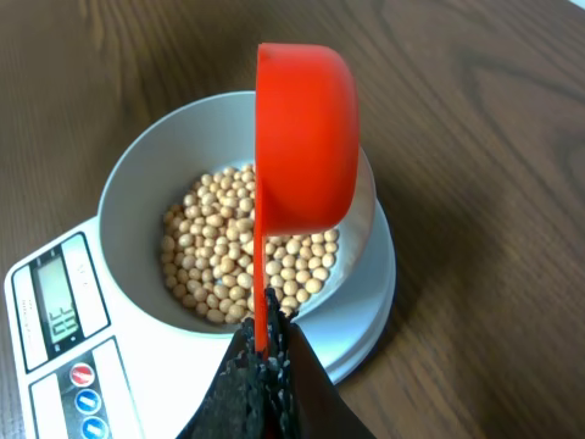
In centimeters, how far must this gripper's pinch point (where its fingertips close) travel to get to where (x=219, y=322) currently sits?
8.9

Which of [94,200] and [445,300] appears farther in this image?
[94,200]

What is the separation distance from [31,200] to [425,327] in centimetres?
28.3

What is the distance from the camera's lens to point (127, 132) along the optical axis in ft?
0.997

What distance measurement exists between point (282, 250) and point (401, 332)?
8.2 cm

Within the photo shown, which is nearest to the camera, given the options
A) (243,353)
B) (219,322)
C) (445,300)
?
(243,353)

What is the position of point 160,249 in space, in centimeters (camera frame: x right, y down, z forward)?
(-6.8, 1.5, 19.9)

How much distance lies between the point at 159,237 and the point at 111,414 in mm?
90

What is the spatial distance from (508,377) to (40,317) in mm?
255

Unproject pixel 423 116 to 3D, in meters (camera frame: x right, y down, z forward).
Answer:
(0.092, -0.073, 0.288)

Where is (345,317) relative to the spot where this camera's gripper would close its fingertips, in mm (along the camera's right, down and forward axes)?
(33, 11, 91)

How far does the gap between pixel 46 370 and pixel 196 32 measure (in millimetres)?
301

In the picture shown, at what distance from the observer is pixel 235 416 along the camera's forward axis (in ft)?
0.204

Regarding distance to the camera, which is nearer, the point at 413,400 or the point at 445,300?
the point at 413,400

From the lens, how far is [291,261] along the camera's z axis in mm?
190

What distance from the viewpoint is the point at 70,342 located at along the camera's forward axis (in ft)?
0.681

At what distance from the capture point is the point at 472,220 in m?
0.247

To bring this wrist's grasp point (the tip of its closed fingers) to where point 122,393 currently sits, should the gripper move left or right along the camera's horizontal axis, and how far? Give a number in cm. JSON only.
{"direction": "left", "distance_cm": 7.7}

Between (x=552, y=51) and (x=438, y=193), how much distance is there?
0.513ft

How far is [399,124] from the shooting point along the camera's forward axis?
28.6 cm

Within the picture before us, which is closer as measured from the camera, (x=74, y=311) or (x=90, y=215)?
(x=74, y=311)

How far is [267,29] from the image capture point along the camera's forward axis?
0.348 meters

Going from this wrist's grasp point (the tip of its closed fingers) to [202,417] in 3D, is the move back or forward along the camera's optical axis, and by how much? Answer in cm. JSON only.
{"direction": "back", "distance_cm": 3.3}

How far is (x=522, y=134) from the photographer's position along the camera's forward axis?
0.274m

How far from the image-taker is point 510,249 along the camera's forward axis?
23.7 cm

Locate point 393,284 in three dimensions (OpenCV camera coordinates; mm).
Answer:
(51, 33, 208)

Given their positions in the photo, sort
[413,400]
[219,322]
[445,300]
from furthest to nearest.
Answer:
[445,300]
[413,400]
[219,322]
